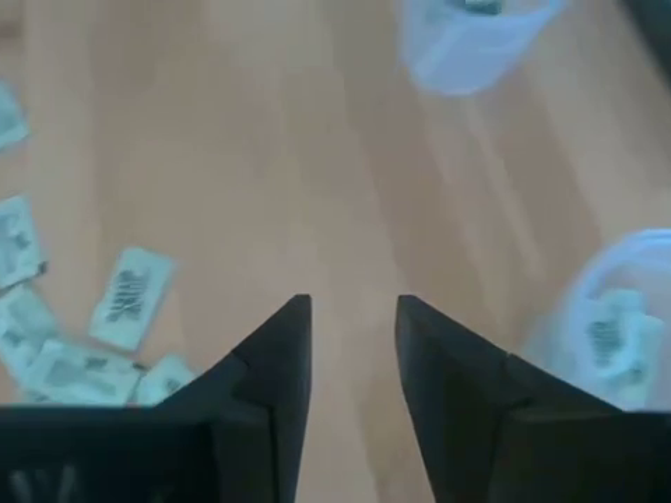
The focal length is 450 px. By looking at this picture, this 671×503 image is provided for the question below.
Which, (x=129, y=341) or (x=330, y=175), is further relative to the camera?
(x=330, y=175)

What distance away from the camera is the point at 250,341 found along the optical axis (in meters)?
0.077

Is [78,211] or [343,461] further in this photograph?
[78,211]

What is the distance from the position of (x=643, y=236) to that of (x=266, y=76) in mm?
262

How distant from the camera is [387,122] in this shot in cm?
33.1

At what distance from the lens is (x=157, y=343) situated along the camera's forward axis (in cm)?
26.9

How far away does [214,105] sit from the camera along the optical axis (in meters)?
0.327

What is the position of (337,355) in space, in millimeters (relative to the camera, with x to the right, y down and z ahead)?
(1, 63, 275)

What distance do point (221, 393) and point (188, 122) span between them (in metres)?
0.300

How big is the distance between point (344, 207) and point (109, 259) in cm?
15.8

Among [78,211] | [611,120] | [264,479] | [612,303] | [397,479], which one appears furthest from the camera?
[611,120]

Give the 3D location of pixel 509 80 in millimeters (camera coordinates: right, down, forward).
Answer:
(132, -130, 351)

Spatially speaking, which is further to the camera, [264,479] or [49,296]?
[49,296]

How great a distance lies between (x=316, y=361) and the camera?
0.895ft

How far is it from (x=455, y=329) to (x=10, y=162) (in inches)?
13.36

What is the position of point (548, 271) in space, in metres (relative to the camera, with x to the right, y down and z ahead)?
(0.137, 0.013, 0.301)

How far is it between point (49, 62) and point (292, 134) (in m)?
0.199

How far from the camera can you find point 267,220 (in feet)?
0.988

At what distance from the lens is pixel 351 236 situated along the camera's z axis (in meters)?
0.300

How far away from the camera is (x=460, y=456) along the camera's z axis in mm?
73

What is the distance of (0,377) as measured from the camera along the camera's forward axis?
0.255 metres

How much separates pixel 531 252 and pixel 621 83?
16.6 centimetres

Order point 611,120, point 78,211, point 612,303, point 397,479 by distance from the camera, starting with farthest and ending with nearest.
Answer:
point 611,120 > point 78,211 > point 397,479 > point 612,303
